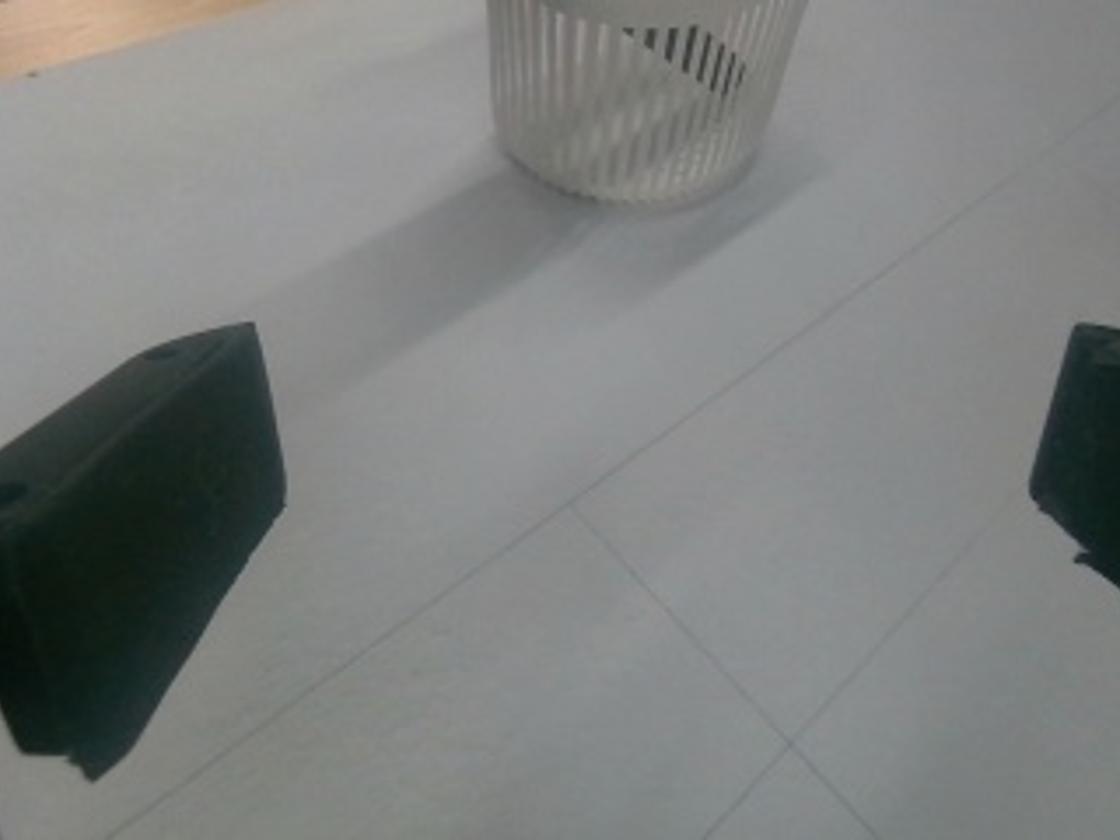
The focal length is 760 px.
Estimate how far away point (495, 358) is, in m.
0.265
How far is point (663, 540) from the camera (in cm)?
23.4
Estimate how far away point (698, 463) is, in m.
0.250
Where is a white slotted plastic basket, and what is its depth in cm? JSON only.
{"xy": [631, 78], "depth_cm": 25.7}
